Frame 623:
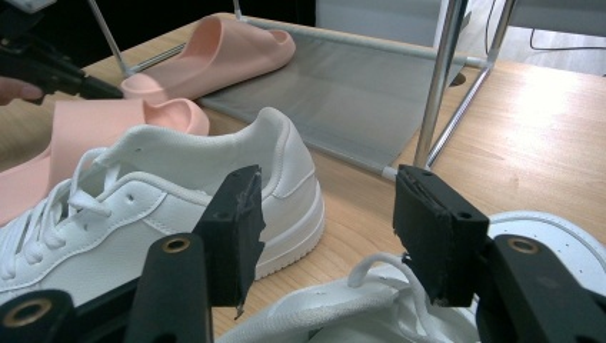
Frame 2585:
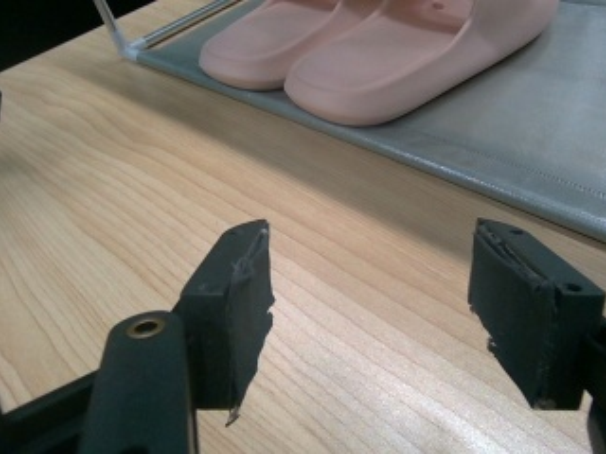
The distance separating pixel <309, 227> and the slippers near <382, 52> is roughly 5.4 inches.
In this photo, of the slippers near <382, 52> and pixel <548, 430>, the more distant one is the slippers near <382, 52>.
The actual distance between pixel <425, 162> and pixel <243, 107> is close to 6.0 inches.
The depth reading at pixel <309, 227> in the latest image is 8.7 inches.
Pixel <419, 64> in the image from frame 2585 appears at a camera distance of 9.9 inches.
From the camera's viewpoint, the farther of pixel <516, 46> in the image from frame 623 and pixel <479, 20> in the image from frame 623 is pixel <479, 20> in the image from frame 623.
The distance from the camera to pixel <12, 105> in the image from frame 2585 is 15.4 inches.
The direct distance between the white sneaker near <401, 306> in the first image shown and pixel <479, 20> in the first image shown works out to 99.4 inches.
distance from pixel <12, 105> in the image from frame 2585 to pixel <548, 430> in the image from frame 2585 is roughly 18.4 inches
